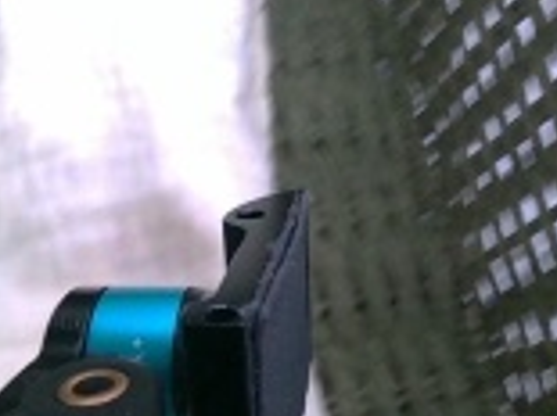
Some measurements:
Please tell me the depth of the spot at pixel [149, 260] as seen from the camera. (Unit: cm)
17.1
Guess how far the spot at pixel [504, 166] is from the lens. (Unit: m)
0.184
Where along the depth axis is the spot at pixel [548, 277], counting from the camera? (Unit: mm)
173
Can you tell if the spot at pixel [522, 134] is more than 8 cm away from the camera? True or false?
true
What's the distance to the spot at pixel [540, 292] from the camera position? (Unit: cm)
17.5
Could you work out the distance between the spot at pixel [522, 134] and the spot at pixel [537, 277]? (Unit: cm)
3.4
